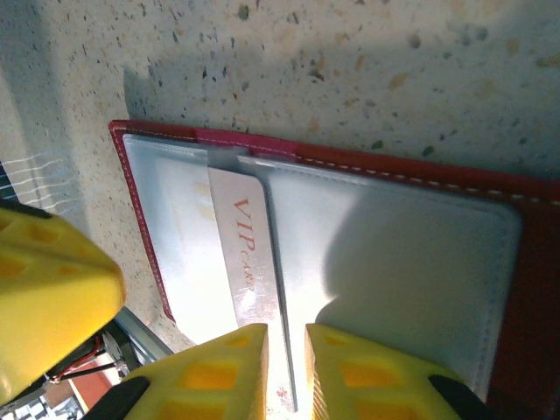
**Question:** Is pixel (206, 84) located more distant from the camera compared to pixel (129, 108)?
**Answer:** no

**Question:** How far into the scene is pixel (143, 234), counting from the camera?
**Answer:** 155 millimeters

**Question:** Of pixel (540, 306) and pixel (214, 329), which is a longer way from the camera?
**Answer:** pixel (214, 329)

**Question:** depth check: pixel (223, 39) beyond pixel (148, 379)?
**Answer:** yes

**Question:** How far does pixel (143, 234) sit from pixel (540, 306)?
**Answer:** 145 millimeters

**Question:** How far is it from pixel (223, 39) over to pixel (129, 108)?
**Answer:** 69 millimeters

